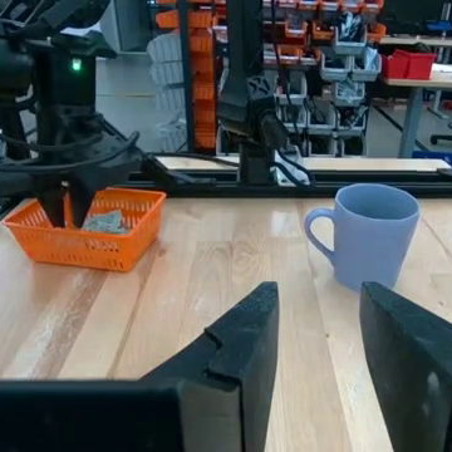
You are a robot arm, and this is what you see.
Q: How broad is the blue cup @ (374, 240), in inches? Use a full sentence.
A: The width across the blue cup @ (374, 240) works out to 4.3 in.
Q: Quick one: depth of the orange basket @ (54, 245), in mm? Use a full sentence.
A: From the lens, the orange basket @ (54, 245) is about 446 mm away.
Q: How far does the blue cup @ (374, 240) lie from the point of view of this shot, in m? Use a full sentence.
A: Measured from the camera, the blue cup @ (374, 240) is 0.405 m away.
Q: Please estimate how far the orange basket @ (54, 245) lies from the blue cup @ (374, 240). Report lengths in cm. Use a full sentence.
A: The blue cup @ (374, 240) lies at a distance from the orange basket @ (54, 245) of about 34.5 cm.
